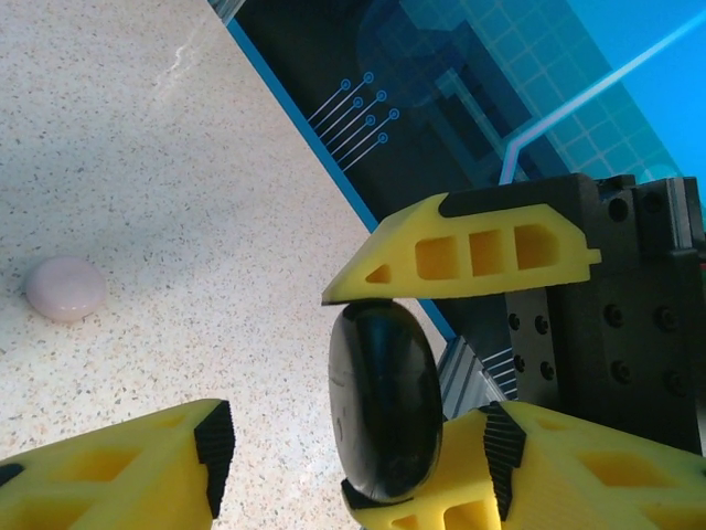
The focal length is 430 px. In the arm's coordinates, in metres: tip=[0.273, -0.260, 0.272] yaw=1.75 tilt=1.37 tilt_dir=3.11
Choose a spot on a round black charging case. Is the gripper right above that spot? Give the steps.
Round black charging case: at (381, 404)
Spot straight below the gripper: (358, 422)
Offset right in the picture ≈ -0.001 m
Offset up in the picture ≈ 0.001 m
Picture right, in the arm's axes = (cos(yaw), sin(yaw)) = (cos(1.75), sin(1.75)) = (-0.178, 0.984)
Picture up, in the arm's axes = (-sin(yaw), cos(yaw)) = (-0.984, -0.178)
Move = offset right × picture right + offset up × picture up = -0.001 × (-0.178, 0.984) + 0.001 × (-0.984, -0.178) = (-0.001, -0.001) m
Target = tip + move = (0.273, -0.260) + (-0.001, -0.001) = (0.272, -0.261) m
Length of the move = √((-0.001)² + (-0.001)²) = 0.001 m
Lined up (within 0.02 m)? 0.001 < 0.02, so yes
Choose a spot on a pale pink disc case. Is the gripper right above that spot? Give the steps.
Pale pink disc case: at (66, 289)
Spot straight below the gripper: (358, 422)
Offset right in the picture ≈ -0.053 m
Offset up in the picture ≈ 0.158 m
Picture right, in the arm's axes = (cos(yaw), sin(yaw)) = (cos(1.75), sin(1.75)) = (-0.178, 0.984)
Picture up, in the arm's axes = (-sin(yaw), cos(yaw)) = (-0.984, -0.178)
Move = offset right × picture right + offset up × picture up = -0.053 × (-0.178, 0.984) + 0.158 × (-0.984, -0.178) = (-0.146, -0.080) m
Target = tip + move = (0.273, -0.260) + (-0.146, -0.080) = (0.127, -0.340) m
Length of the move = √((-0.146)² + (-0.080)²) = 0.166 m
Lined up (within 0.02 m)? 0.166 ≥ 0.02, so no
